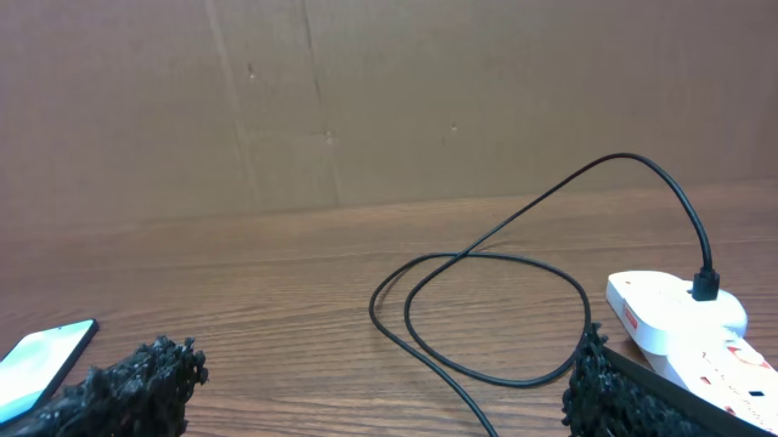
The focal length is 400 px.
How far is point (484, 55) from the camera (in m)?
0.538
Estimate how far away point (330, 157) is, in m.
0.628
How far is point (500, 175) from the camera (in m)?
0.607
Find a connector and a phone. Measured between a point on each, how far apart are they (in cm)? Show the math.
Connector: at (706, 278), depth: about 26.8 cm
Phone: at (37, 364), depth: about 38.2 cm
Gap across the image: about 57.0 cm
Depth gap = 38.2 - 26.8 = 11.4 cm
Distance = sqrt(gap across the image^2 + depth gap^2) = sqrt(57.0^2 + 11.4^2) = 58.1 cm
